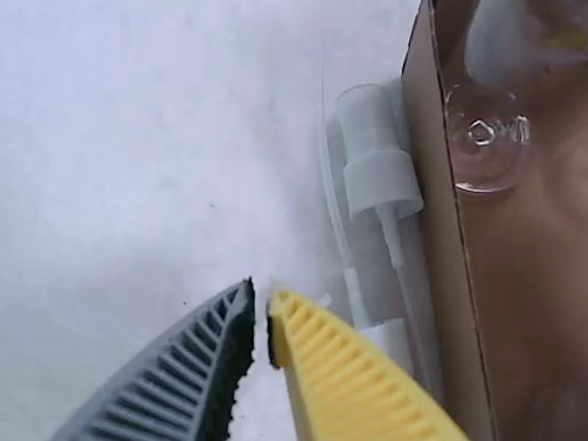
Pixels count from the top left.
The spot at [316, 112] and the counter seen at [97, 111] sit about 7.8 cm from each other.
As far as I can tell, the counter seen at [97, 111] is 18.8 cm from the camera.
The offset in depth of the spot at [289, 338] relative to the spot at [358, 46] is -8.1 cm.
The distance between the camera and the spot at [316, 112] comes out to 18.6 cm.
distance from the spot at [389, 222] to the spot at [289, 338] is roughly 6.4 cm
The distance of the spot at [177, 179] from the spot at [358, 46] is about 8.1 cm.
